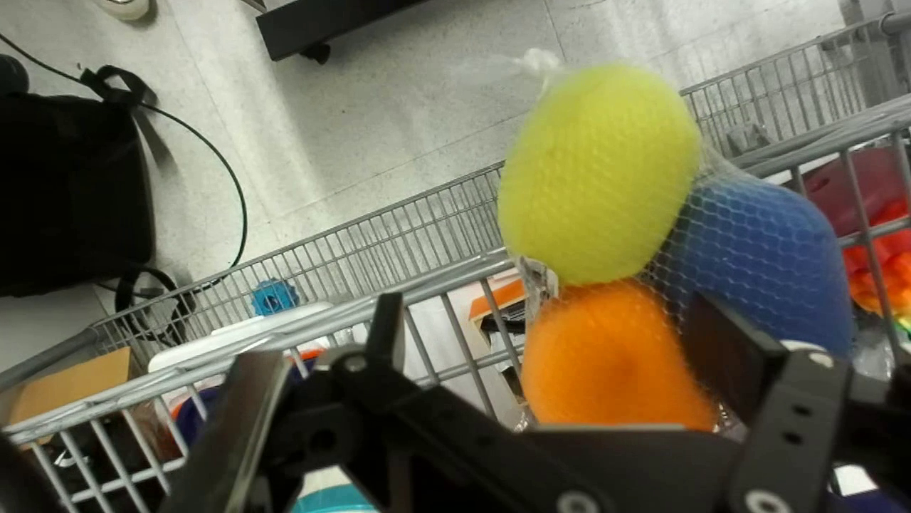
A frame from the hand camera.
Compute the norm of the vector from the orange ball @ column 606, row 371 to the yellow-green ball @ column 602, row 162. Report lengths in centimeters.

7.3 cm

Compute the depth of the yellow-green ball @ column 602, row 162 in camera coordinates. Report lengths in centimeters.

17.2 cm

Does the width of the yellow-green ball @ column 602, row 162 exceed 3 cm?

Yes

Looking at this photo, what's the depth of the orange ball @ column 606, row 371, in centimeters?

18.6 cm

